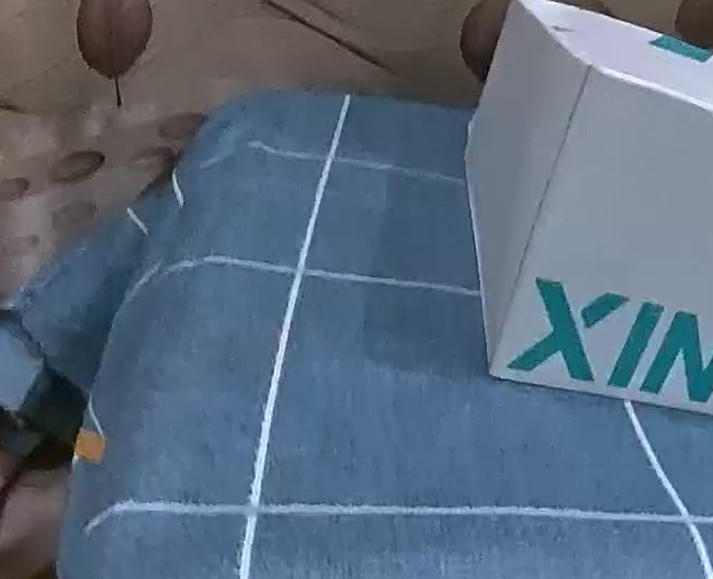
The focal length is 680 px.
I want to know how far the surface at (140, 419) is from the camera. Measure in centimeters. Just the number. 19.8
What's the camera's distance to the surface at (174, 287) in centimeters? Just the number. 26.1
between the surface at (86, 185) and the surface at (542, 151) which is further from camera surface at (86, 185)
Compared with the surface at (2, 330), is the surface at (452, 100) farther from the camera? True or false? true
